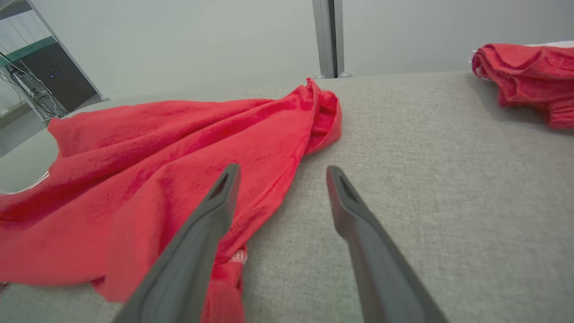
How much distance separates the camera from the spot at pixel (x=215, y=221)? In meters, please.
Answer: around 0.079 m
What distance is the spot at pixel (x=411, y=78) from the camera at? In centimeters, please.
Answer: around 28.2 cm
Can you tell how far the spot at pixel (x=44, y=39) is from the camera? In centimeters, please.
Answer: around 150.8 cm
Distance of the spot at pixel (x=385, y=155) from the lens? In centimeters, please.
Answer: around 17.8 cm
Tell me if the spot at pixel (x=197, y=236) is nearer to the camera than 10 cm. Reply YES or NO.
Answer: YES
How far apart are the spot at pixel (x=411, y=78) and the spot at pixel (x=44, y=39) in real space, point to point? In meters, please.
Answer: around 2.437 m
